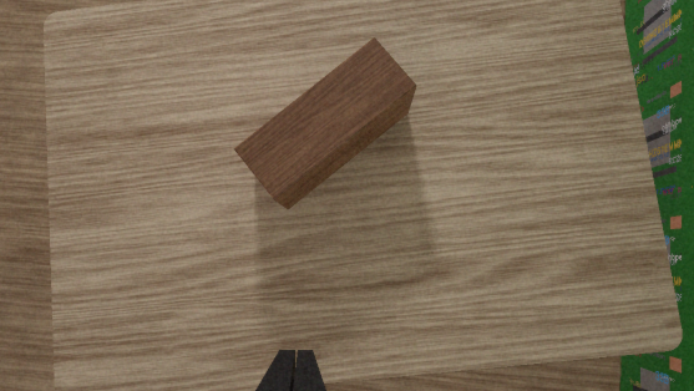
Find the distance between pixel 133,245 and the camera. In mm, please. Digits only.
477
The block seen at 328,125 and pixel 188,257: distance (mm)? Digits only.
190
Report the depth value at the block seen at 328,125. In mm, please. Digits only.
405
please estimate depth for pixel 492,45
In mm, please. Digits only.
493
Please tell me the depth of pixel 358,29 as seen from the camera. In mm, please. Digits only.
499
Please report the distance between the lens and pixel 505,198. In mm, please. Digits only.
473
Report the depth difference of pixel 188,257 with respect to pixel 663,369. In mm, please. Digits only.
-312
